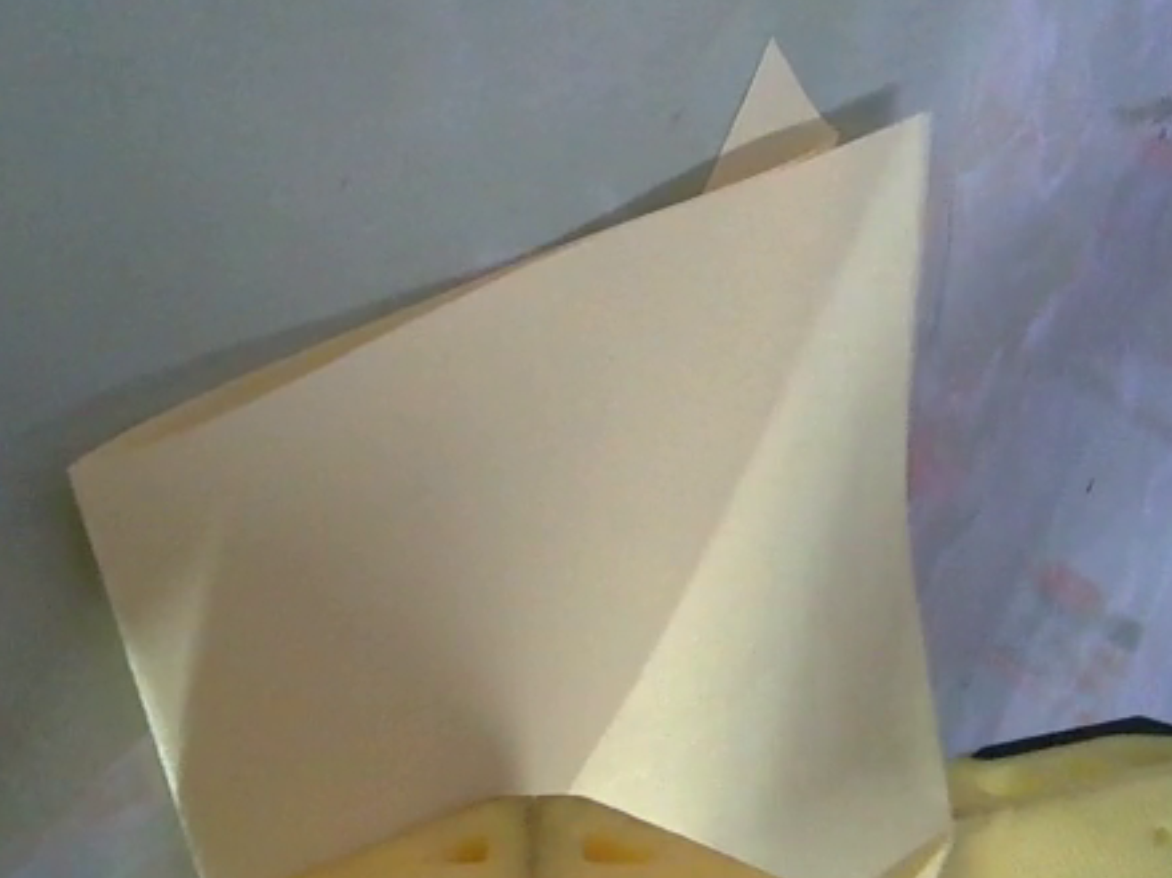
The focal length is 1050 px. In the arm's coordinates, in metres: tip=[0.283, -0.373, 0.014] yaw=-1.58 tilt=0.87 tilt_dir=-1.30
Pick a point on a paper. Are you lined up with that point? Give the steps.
Paper: pixel (559, 532)
Where the gripper would land, going straight down: (532, 786)
Error right in the picture: about 0.002 m
Error up in the picture: about 0.024 m
Picture right, in the arm's axes = (cos(yaw), sin(yaw)) = (cos(-1.58), sin(-1.58)) = (-0.009, -1.000)
Picture up, in the arm's axes = (-sin(yaw), cos(yaw)) = (1.000, -0.009)
Move = error right * picture right + error up * picture up = 0.002 * (-0.009, -1.000) + 0.024 * (1.000, -0.009) = (0.024, -0.002) m
New position = tip + move = (0.283, -0.373) + (0.024, -0.002) = (0.307, -0.375) m
Distance to move = sqrt(0.024^2 + (-0.002)^2) = 0.024 m
Lined up (within 0.02 m)? 0.024 >= 0.02, so no
